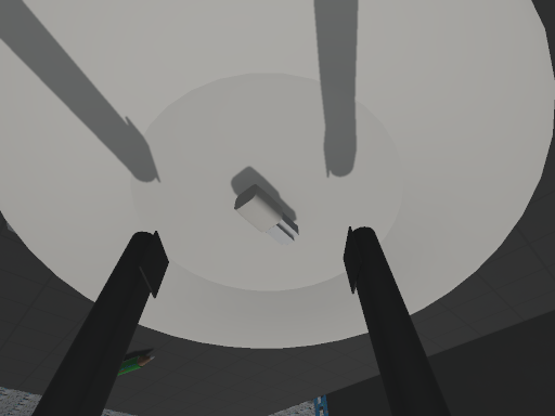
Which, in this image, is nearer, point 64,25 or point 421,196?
point 64,25

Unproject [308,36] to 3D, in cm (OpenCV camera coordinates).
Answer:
(1.0, -5.7, 9.4)

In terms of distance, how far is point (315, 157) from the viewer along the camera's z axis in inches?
5.02

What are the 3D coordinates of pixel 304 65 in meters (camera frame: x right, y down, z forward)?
(0.010, -0.052, 0.102)

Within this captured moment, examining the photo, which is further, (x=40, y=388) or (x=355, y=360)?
(x=40, y=388)

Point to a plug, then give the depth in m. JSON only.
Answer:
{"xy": [266, 215], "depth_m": 0.132}

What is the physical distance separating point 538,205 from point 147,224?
0.692 feet

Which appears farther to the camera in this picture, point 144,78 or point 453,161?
point 453,161

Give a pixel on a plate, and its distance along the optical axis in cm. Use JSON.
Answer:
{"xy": [283, 120], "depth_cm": 11.7}

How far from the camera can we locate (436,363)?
1.651ft

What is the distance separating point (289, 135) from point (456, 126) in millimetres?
66

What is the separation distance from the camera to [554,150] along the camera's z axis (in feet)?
0.433

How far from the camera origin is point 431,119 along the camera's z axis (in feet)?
0.368

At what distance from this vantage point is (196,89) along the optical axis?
0.108m

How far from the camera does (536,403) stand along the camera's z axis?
390 millimetres

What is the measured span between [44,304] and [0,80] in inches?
6.87

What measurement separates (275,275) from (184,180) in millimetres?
85

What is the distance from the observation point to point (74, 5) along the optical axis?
0.082 m

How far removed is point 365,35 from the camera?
0.303 ft
